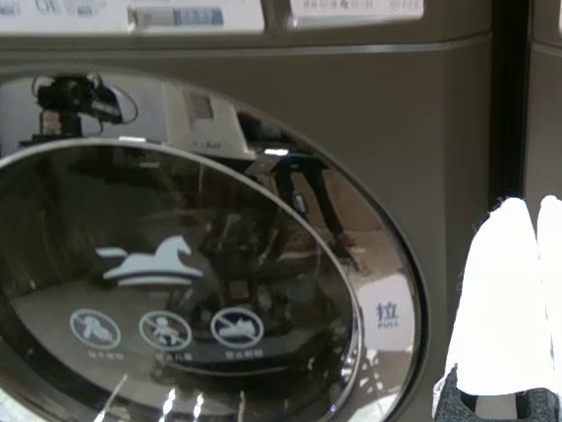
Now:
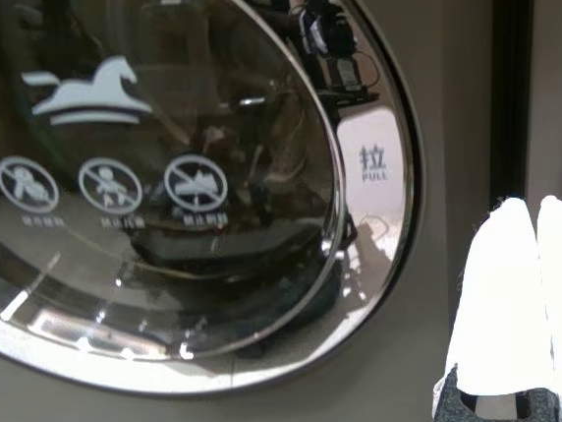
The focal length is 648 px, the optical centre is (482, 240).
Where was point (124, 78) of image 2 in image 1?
[181, 251]
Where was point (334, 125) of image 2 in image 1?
[355, 287]
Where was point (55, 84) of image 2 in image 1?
[123, 256]
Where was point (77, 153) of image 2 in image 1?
[138, 307]
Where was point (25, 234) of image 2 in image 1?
[91, 365]
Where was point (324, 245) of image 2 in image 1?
[344, 371]
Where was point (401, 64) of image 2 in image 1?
[412, 243]
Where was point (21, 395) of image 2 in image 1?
out of view
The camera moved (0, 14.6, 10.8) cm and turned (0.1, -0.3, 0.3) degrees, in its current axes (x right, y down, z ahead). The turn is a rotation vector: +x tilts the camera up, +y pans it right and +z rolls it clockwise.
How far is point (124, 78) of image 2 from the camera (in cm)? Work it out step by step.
Same point in image 1: (181, 251)
Lens distortion: small
Corrected for the turn = (181, 251) rotated by (-0.1, 0.3, -0.3) degrees = (185, 254)
Parallax in y = 254 − 78 = 176 px
Pixels from centre = 254 − 240 = 14 px
Depth = (focal length × move down − pixels from centre × move ahead) ÷ parallax = (648 × 14.6 − 14 × 10.8) ÷ 176 = (9460.8 − 151.2) ÷ 176 = 9309.6 ÷ 176 = 52.9 cm
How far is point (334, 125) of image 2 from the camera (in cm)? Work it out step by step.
Same point in image 1: (355, 287)
Lens distortion: small
Corrected for the turn = (355, 287) rotated by (-0.1, 0.3, -0.3) degrees = (359, 289)
Parallax in y = 289 − 125 = 164 px
Pixels from centre = 289 − 240 = 49 px
Depth = (focal length × move down − pixels from centre × move ahead) ÷ parallax = (648 × 14.6 − 49 × 10.8) ÷ 164 = (9460.8 − 529.2) ÷ 164 = 8931.6 ÷ 164 = 54.5 cm
